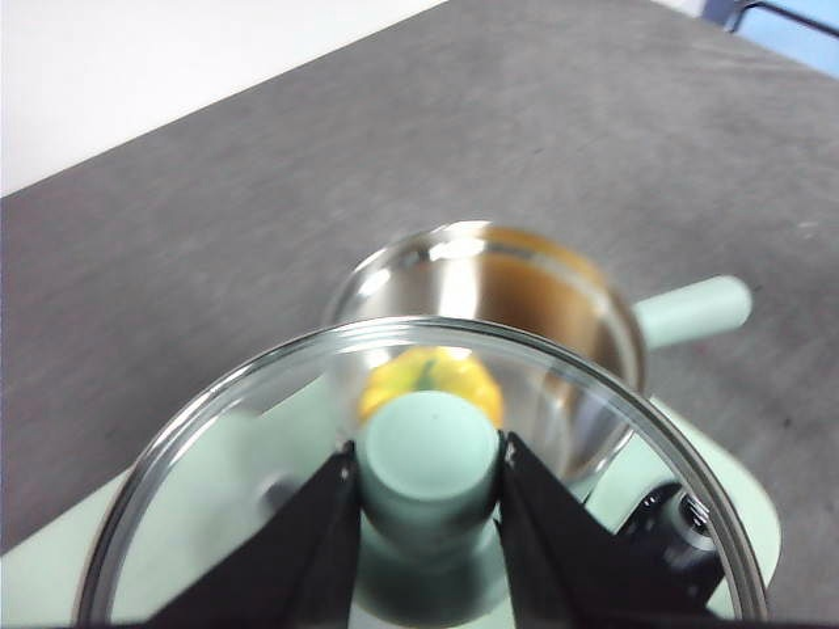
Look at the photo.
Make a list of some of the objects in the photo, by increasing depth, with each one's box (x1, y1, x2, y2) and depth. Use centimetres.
1. yellow toy: [358, 347, 503, 429], 19.1 cm
2. metal saucepan: [325, 221, 751, 485], 32.1 cm

